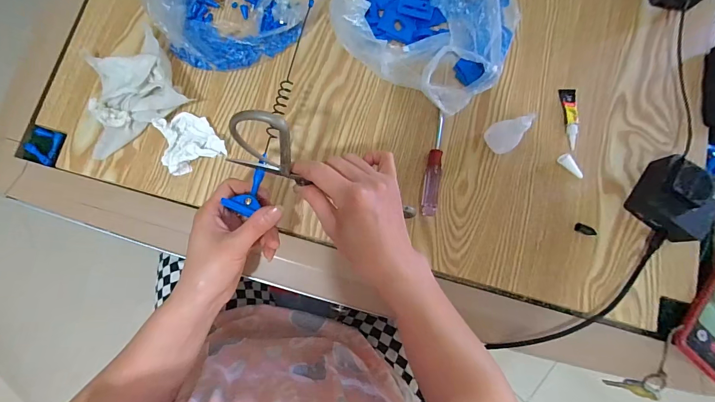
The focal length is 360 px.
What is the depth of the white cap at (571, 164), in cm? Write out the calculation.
Edges: (558, 157), (583, 177)
Actual size ≈ 3.9 cm
Size in the image = √((583 - 558)² + (177 - 157)²) = 32 px
Depth = focal length × actual size / size in the image = 360 × 3.9 / 32 = 43.9 cm
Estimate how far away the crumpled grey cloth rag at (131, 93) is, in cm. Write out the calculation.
Edges: (95, 147), (189, 100)
Actual size ≈ 12.3 cm
Size in the image = √((189 - 95)² + (147 - 100)²) = 105 px
Depth = focal length × actual size / size in the image = 360 × 12.3 / 105 = 42.2 cm
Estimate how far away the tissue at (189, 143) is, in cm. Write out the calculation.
Edges: (160, 161), (224, 141)
Actual size ≈ 7.7 cm
Size in the image = √((224 - 160)² + (161 - 141)²) = 67 px
Depth = focal length × actual size / size in the image = 360 × 7.7 / 67 = 41.4 cm
